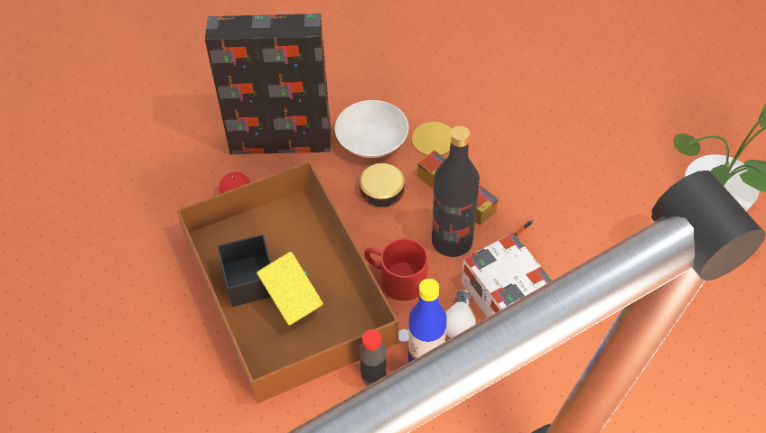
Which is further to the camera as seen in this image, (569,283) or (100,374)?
(100,374)

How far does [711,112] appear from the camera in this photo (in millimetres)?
1986

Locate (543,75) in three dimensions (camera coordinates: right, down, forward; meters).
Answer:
(0.334, -0.294, 2.053)

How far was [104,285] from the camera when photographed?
1765 mm

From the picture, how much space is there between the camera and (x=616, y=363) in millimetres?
1151

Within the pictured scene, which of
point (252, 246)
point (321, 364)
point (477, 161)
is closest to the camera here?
point (321, 364)

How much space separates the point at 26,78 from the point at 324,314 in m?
0.87

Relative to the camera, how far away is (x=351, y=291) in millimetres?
1747

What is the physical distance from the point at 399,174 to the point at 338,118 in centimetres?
18.2

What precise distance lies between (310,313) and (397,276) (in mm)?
171

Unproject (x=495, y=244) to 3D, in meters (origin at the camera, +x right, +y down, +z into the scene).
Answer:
(0.195, 0.049, 1.707)

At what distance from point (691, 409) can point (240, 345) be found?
757 millimetres

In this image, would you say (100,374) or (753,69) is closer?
(100,374)

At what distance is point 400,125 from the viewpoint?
1946 millimetres

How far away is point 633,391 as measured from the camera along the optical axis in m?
1.63

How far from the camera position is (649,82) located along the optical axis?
2036 millimetres

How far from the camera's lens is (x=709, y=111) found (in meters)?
1.99

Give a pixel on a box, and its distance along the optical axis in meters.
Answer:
[270,82], 1.777 meters
